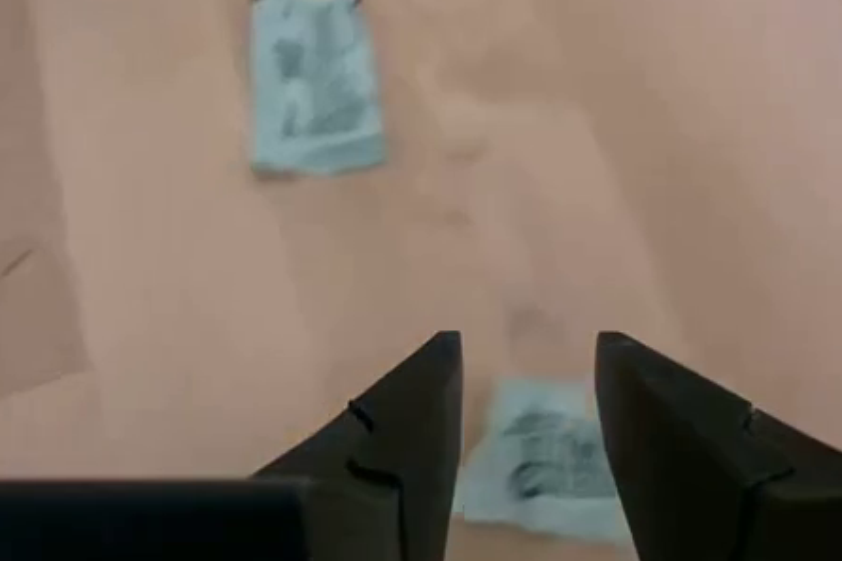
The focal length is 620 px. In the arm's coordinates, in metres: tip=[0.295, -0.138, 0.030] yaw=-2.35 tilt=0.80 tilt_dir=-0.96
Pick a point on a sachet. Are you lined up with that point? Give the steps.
Sachet: pixel (535, 454)
Spot straight below the gripper: (478, 403)
Offset right in the picture ≈ 0.014 m
Offset up in the picture ≈ -0.011 m
Picture right, in the arm's axes = (cos(yaw), sin(yaw)) = (cos(-2.35), sin(-2.35)) = (-0.703, -0.711)
Picture up, in the arm's axes = (-sin(yaw), cos(yaw)) = (0.711, -0.703)
Move = offset right × picture right + offset up × picture up = 0.014 × (-0.703, -0.711) + (-0.011) × (0.711, -0.703) = (-0.018, -0.002) m
Goal = tip + move = (0.295, -0.138) + (-0.018, -0.002) = (0.277, -0.140) m
Distance to move = √((-0.018)² + (-0.002)²) = 0.018 m
Lined up (within 0.02 m)? 0.018 < 0.02, so yes
